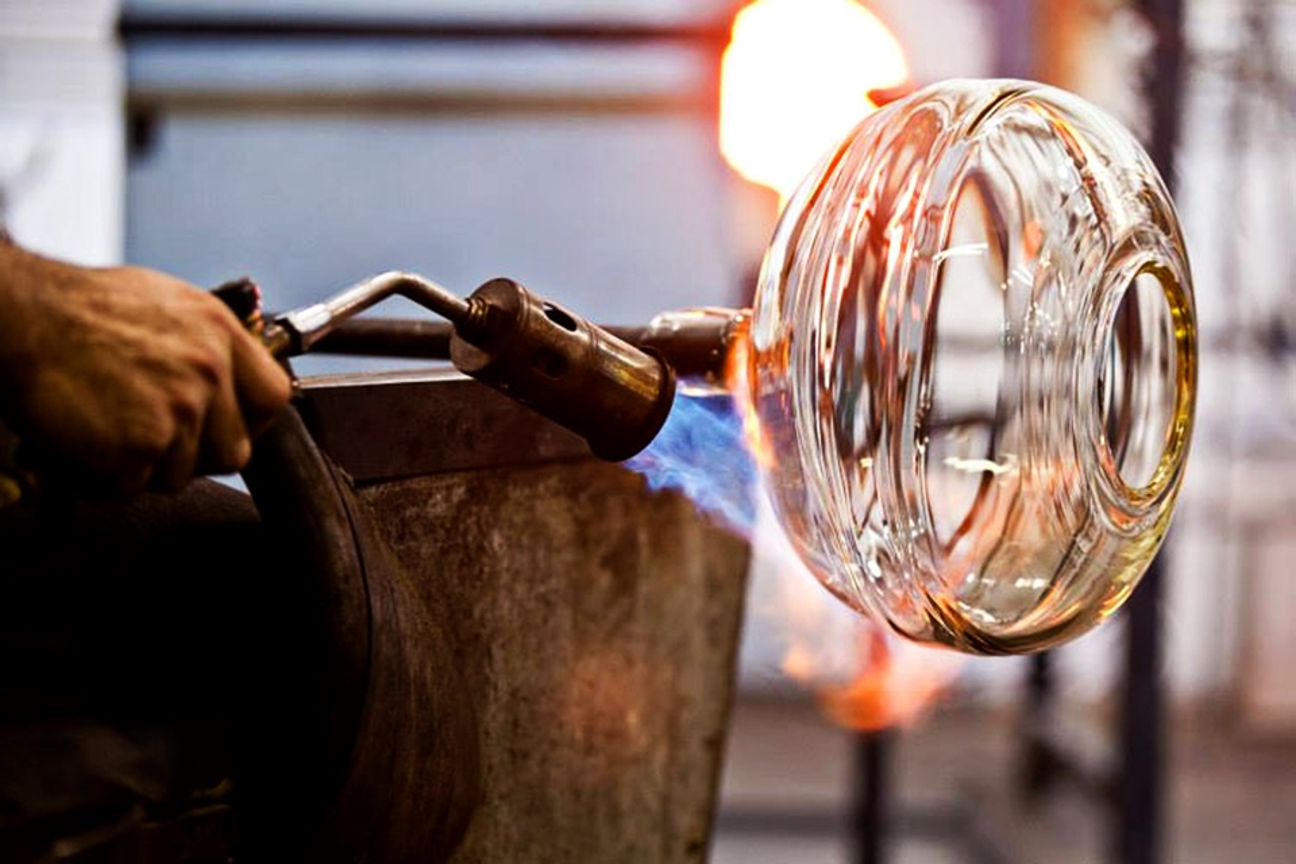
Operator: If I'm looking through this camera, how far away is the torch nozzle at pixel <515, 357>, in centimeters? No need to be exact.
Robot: I'd say 95 cm.
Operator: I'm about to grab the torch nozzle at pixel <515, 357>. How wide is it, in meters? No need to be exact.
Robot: About 0.04 m across.
